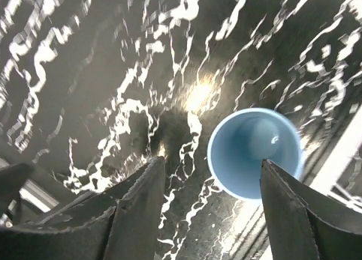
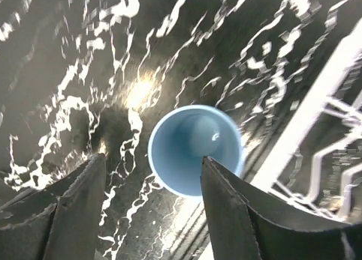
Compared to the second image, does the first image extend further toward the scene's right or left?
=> left
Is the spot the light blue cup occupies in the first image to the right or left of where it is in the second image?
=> right
